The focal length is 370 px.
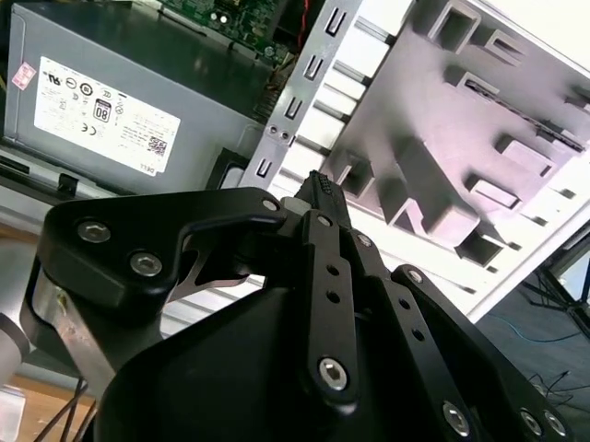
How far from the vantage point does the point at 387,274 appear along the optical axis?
116 millimetres

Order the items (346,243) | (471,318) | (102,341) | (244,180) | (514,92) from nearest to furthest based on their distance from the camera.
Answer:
(102,341), (346,243), (244,180), (514,92), (471,318)

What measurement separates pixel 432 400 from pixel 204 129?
0.594 feet

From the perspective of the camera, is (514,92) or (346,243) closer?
(346,243)

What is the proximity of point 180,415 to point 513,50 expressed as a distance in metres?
0.356

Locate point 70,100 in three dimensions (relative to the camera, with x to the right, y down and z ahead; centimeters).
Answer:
(-12.5, -6.6, 20.2)

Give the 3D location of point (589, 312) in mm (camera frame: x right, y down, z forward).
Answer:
(915, 293, 1117)

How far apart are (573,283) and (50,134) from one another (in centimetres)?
159.0

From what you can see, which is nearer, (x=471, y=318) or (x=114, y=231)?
(x=114, y=231)

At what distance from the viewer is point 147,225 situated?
3.38 inches

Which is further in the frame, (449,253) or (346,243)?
(449,253)

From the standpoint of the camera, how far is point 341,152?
371mm

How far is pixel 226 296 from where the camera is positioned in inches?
19.11

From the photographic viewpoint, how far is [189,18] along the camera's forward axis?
306mm

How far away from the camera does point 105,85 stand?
198mm

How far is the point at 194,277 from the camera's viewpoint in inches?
4.04

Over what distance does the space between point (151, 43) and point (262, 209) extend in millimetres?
177

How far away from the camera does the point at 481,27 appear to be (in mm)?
307

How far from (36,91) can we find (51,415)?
38.82 inches

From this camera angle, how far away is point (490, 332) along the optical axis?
170.7 centimetres

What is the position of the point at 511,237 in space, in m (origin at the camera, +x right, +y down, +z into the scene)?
(0.254, 0.022, 0.424)

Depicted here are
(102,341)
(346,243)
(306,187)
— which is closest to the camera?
(102,341)

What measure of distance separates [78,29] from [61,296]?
0.579ft
